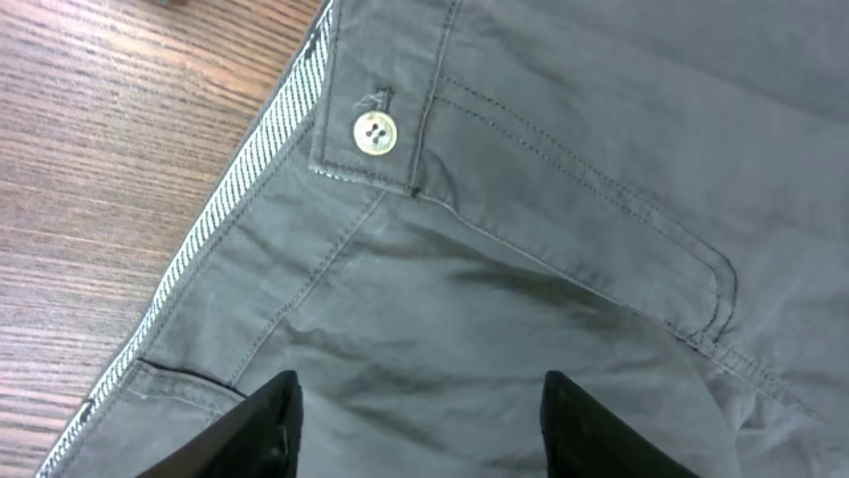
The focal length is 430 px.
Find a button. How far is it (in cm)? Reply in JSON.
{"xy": [376, 133], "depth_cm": 15.6}
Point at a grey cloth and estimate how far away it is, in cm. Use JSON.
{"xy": [590, 230], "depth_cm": 18.4}
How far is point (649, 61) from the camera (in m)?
0.173
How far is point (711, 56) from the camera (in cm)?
17.9
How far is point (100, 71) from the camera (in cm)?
13.5
